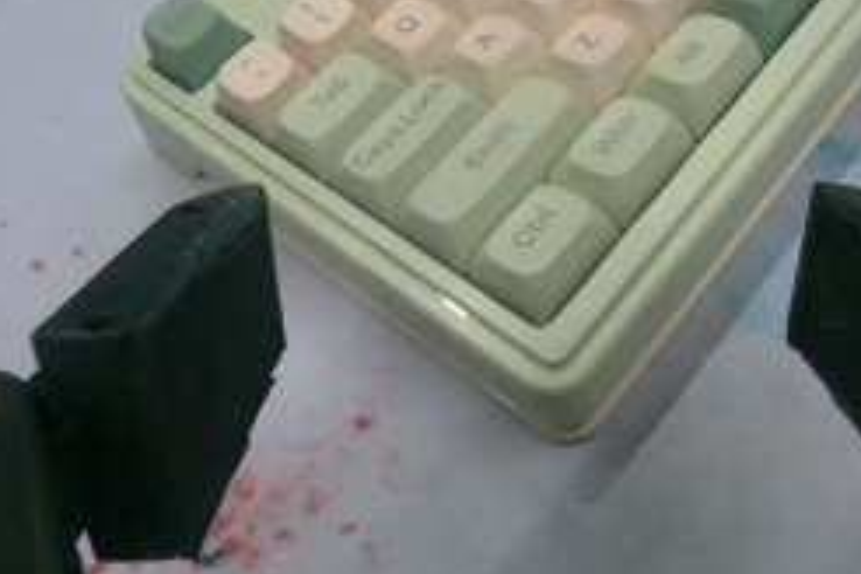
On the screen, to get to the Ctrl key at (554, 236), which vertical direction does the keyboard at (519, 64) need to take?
Down.
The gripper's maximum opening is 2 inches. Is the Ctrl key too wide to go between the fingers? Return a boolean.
False
